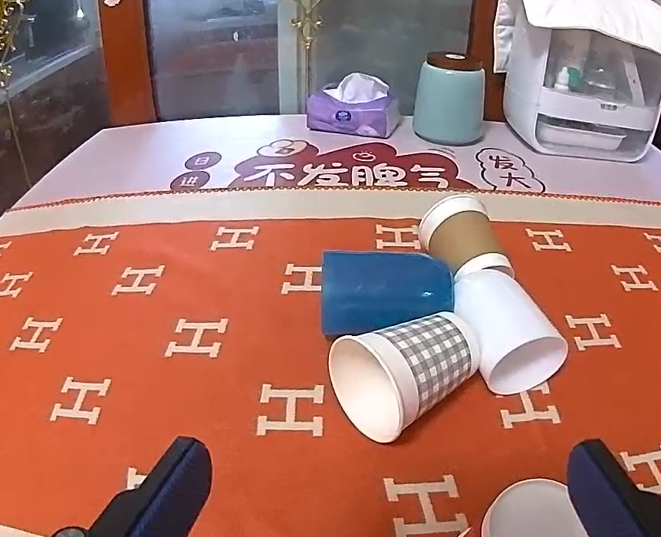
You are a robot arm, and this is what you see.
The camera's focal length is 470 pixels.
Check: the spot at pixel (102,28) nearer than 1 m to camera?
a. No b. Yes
b

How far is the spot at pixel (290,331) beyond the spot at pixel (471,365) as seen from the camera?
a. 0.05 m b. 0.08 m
b

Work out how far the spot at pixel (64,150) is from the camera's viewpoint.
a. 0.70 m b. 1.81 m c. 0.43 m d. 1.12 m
b

